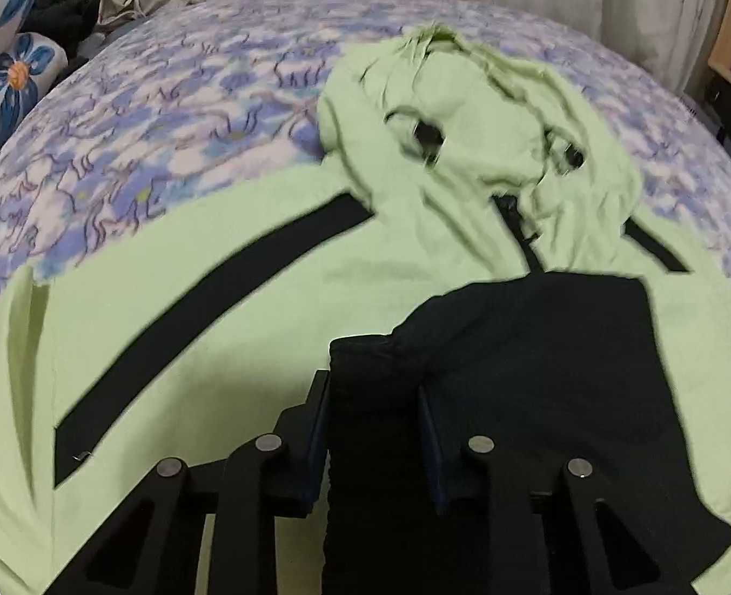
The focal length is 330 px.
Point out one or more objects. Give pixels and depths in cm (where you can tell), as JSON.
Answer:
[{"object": "jacket", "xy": [370, 473], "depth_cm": 10.2}, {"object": "flowered pillow", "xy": [9, 83]}]

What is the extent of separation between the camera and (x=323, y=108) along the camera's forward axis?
17.4 cm

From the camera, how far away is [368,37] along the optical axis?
1.030 ft

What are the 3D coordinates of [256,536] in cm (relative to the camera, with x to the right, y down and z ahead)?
(-2.0, 4.3, 4.6)

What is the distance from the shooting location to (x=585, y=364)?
0.118 meters

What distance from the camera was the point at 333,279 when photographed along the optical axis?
0.144 m

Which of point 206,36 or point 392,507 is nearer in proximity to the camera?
point 392,507

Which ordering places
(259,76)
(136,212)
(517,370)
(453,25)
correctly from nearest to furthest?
(517,370) < (136,212) < (259,76) < (453,25)

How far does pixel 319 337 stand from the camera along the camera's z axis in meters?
0.131

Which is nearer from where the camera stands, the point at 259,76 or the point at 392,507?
the point at 392,507

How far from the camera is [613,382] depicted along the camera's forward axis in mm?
113

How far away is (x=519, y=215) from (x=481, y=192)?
0.094ft

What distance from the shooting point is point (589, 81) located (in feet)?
1.136

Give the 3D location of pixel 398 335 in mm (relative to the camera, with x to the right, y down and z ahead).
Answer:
(12, 14, 125)

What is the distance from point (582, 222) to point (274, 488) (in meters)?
0.213

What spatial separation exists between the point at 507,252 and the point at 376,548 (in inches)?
5.98

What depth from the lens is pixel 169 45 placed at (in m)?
0.329

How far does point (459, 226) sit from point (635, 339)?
0.111 metres
